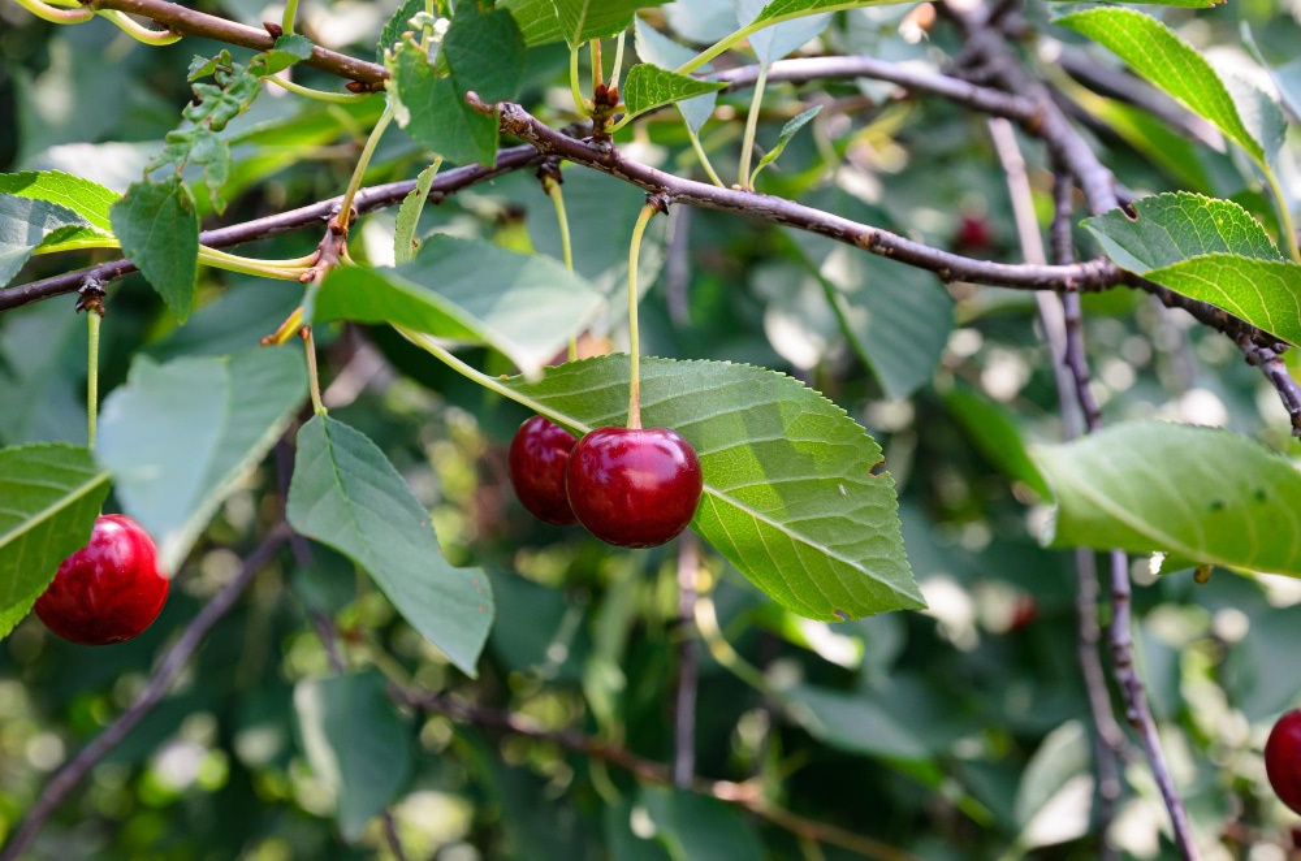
How long do you think the cherry stem near [634, 317] is? Measure in centimeters. Round it. Don't use digits.
three centimetres
What is the longest measurement of the pair of cherries near [608, 480]? Measure in centimeters. Round it. Don't use digits.
three centimetres
